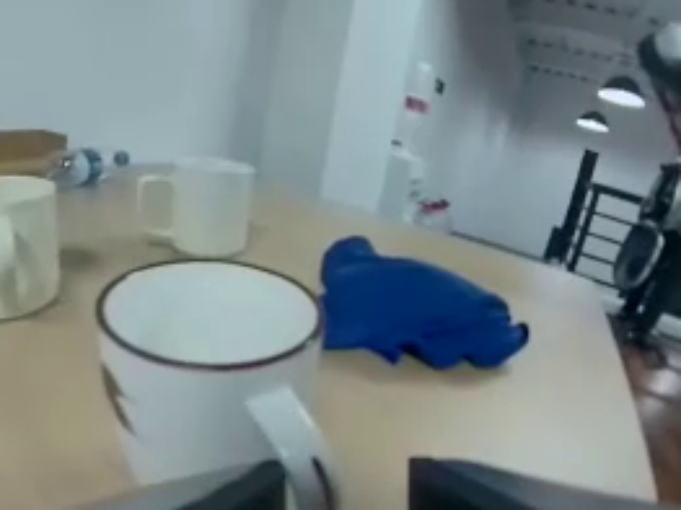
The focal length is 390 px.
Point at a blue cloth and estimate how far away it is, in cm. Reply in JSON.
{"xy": [392, 306], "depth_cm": 28.7}
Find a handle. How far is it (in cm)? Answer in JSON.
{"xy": [161, 234], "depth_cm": 39.9}
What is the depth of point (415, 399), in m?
0.244
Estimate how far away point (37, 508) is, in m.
0.131
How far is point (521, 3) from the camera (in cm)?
343.5
